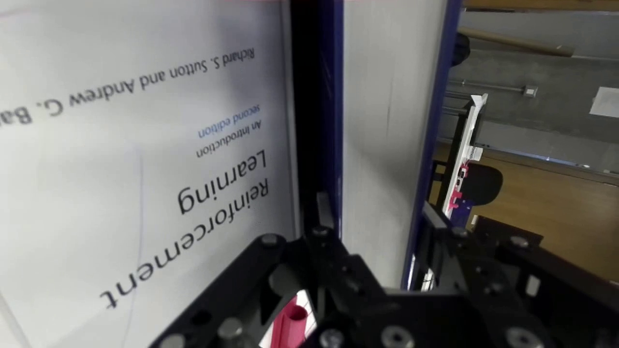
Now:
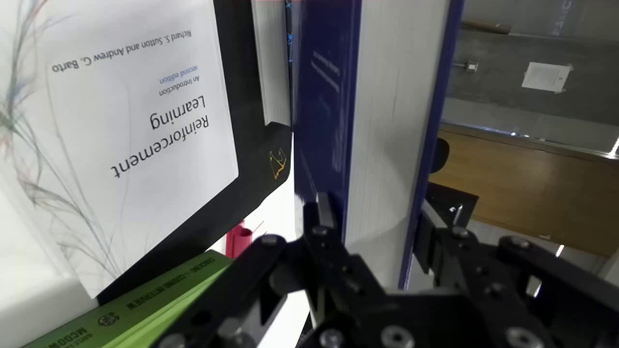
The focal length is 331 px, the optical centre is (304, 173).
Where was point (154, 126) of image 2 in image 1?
[185, 209]
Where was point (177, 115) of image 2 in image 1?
[223, 185]
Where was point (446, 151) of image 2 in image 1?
[499, 182]
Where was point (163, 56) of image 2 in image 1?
[206, 92]
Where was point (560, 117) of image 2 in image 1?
out of view
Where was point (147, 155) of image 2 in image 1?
[169, 258]
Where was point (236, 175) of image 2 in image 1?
hidden
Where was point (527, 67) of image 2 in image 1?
[596, 93]
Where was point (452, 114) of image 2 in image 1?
[503, 141]
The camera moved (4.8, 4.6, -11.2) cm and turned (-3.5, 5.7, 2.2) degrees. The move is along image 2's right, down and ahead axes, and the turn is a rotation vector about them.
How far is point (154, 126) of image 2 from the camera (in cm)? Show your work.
In image 1: (185, 209)
Lens distortion: small
Without the rotation = (185, 209) rotated by (3.5, -5.7, -2.2) degrees = (148, 195)
Parallax in y = 195 - 126 = 69 px
Pixels from centre = 195 - 173 = 22 px
Depth = (focal length * move down - pixels from centre * move ahead) / parallax = (331 * 4.6 - 22 * (-11.2)) / 69 = (1522.6 - (-246.4)) / 69 = 1769 / 69 = 25.6 cm
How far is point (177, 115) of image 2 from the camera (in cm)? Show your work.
In image 1: (223, 185)
Lens distortion: small
Without the rotation = (223, 185) rotated by (3.5, -5.7, -2.2) degrees = (187, 169)
Parallax in y = 169 - 115 = 54 px
Pixels from centre = 169 - 173 = -4 px
Depth = (focal length * move down - pixels from centre * move ahead) / parallax = (331 * 4.6 - (-4) * (-11.2)) / 54 = (1522.6 - 44.8) / 54 = 1477.8 / 54 = 27.4 cm
